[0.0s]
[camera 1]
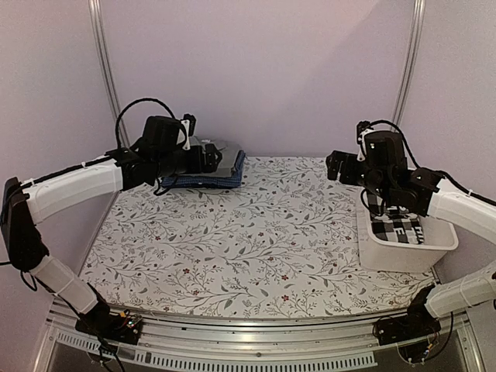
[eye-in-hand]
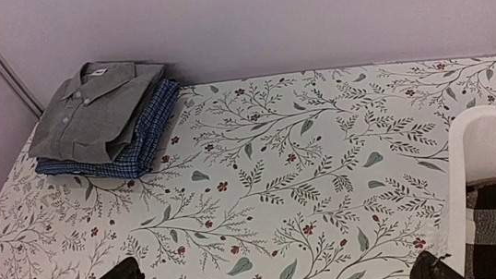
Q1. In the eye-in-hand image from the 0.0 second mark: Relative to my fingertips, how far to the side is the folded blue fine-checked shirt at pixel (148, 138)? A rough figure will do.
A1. Best guess: 0.20 m to the left.

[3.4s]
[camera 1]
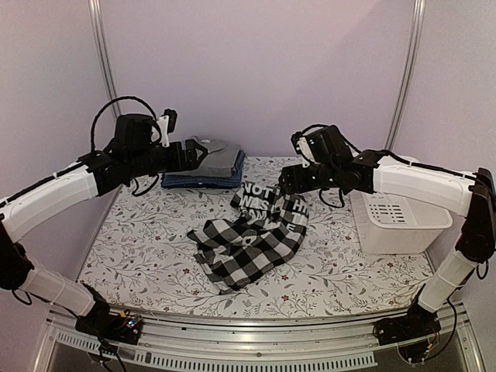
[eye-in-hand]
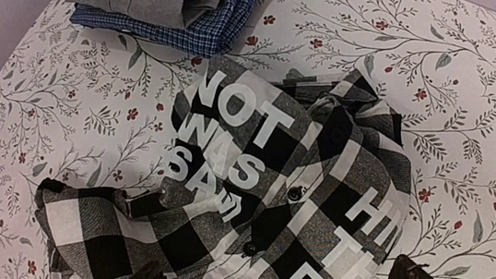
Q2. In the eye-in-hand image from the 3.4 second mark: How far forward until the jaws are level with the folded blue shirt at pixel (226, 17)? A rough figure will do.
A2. 0.28 m along the approach axis.

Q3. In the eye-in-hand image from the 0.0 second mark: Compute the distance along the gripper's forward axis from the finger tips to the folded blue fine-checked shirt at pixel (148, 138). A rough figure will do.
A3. 0.36 m from the fingertips.

